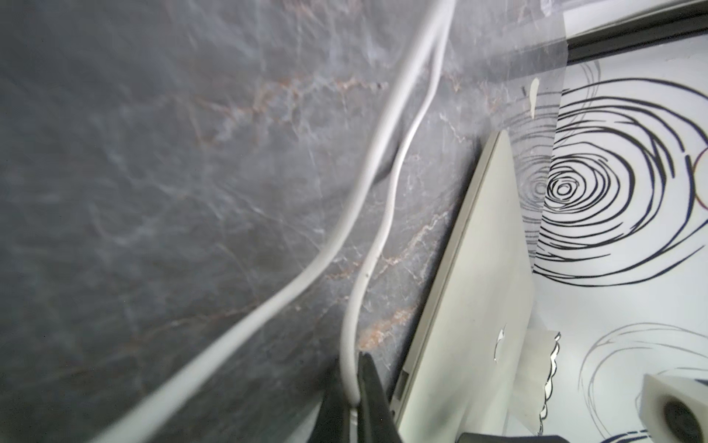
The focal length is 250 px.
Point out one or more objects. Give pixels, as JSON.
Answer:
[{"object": "small mirror-finish logo", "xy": [498, 341]}, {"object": "thin white charger cable", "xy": [390, 208]}]

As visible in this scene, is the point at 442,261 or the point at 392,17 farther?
the point at 442,261

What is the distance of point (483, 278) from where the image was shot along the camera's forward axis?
17.7 centimetres

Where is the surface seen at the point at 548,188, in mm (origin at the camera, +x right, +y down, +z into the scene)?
(360, -60, 451)

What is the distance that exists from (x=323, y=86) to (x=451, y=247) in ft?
0.358

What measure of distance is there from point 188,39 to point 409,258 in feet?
0.349

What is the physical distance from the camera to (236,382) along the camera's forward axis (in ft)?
0.211

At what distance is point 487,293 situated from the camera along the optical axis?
188mm

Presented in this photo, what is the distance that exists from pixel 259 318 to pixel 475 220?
135mm

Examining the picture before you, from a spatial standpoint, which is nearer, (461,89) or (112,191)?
(112,191)

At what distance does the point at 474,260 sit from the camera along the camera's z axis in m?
0.159

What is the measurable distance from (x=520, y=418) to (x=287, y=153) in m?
0.452

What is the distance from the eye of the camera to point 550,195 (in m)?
0.449

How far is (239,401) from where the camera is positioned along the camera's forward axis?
0.216 feet

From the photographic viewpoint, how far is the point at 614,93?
1.297 feet

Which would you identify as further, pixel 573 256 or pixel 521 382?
pixel 573 256

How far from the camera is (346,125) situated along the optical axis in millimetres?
79

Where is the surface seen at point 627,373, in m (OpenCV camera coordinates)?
(0.407, 0.206, 0.363)
